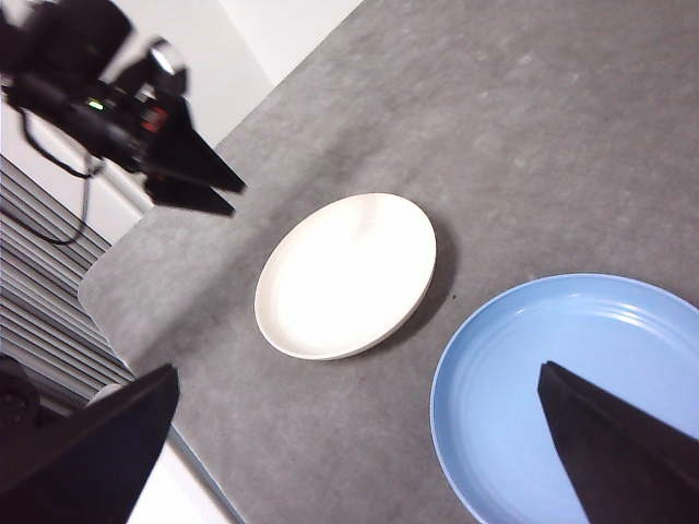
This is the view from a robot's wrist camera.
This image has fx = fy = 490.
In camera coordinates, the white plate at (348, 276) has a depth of 50.3 centimetres.
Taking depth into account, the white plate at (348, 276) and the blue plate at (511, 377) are 19.6 centimetres apart.
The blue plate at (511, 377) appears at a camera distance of 36.8 centimetres.
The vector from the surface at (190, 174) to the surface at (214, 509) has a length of 28.2 centimetres.
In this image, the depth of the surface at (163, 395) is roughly 11.4 centimetres.
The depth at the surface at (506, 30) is 65.7 centimetres.
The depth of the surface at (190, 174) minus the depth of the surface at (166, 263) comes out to -28.7 centimetres.
